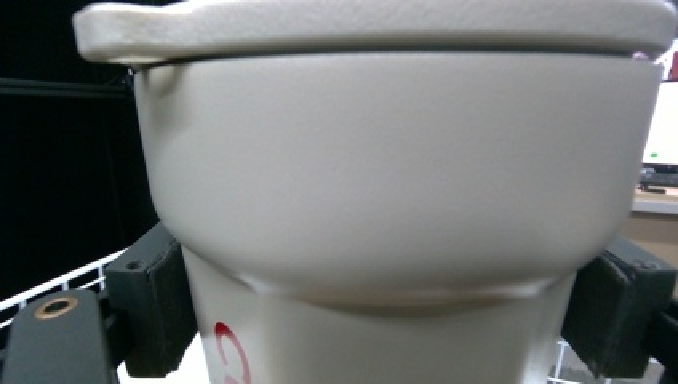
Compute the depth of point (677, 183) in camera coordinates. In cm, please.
134.8 centimetres
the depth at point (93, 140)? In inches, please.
43.3 inches
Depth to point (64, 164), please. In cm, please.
103.1 centimetres
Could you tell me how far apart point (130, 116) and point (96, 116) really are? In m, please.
0.103 metres
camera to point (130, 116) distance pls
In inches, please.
46.6 inches
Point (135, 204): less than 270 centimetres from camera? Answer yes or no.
yes
